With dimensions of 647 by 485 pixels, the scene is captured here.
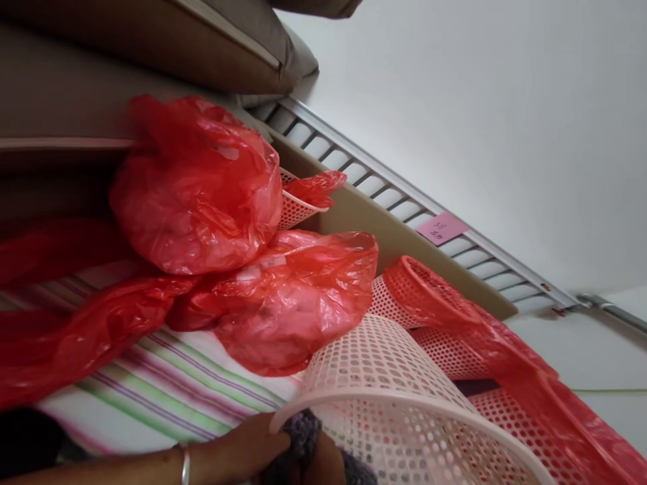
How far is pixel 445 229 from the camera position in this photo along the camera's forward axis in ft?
3.230

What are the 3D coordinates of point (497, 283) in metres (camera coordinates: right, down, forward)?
(0.832, 0.264, 1.181)

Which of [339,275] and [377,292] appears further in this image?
[377,292]

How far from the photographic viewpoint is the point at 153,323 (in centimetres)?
22.7

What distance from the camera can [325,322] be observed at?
1.207 feet

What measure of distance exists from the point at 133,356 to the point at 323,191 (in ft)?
1.725

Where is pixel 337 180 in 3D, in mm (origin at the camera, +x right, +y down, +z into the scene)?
(31, -197, 516)

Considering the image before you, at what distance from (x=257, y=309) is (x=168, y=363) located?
0.161 meters

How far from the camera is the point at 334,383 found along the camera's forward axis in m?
0.271

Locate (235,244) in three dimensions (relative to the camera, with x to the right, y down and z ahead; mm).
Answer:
(-127, 4, 286)

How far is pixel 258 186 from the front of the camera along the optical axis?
293 mm

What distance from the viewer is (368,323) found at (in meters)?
0.438

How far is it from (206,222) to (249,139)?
139mm

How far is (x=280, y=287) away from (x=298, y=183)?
34.9 centimetres

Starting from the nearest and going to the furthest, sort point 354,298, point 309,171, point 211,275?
point 211,275, point 354,298, point 309,171

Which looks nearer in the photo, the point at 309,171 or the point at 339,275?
the point at 339,275

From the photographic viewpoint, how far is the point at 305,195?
0.526 metres

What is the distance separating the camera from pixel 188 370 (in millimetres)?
294

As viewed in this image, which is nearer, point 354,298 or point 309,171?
point 354,298

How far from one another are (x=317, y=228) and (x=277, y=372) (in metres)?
0.589

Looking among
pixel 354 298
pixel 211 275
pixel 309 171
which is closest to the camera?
pixel 211 275

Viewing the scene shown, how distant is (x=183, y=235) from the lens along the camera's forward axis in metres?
0.278

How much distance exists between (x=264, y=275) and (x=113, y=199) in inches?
10.44
